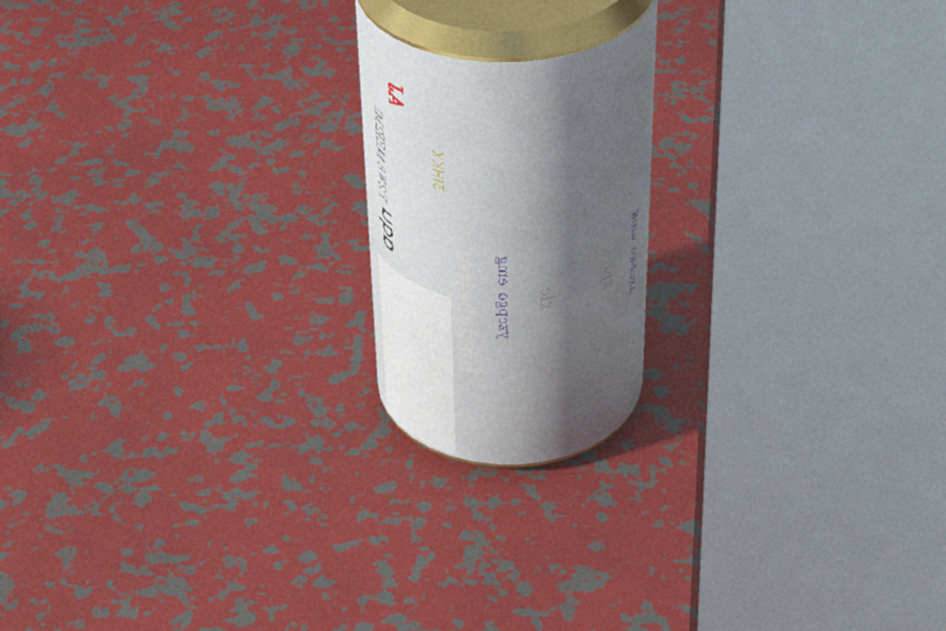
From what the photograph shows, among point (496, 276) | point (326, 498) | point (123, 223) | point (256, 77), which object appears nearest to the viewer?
point (496, 276)

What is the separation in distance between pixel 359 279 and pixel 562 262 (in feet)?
0.371

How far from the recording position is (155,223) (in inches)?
24.00

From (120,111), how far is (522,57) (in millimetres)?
234

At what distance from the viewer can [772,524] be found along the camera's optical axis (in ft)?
5.259

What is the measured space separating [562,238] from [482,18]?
0.180 feet

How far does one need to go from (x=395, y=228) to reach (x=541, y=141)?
4.6 cm

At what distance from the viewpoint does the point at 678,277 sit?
0.586 m

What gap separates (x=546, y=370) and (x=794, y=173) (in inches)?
58.36

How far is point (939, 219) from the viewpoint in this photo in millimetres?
1896

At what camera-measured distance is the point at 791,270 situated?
1.842m

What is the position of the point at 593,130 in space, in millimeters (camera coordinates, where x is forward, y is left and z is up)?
(469, -26, 40)

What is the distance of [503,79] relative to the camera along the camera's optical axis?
0.454 m

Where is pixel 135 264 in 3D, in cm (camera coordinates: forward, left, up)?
(59.5, 9.2, 1.4)

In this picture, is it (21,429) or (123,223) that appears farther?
(123,223)

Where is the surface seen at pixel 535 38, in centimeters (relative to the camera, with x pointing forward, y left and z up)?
(45.2, -1.3, 5.7)

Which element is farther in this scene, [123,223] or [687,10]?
[687,10]

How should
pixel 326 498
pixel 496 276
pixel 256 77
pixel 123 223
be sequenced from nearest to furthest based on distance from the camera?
pixel 496 276, pixel 326 498, pixel 123 223, pixel 256 77

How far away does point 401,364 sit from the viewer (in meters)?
0.518

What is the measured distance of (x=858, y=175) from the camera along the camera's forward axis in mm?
1950

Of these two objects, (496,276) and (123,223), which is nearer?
(496,276)

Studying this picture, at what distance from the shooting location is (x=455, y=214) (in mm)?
479
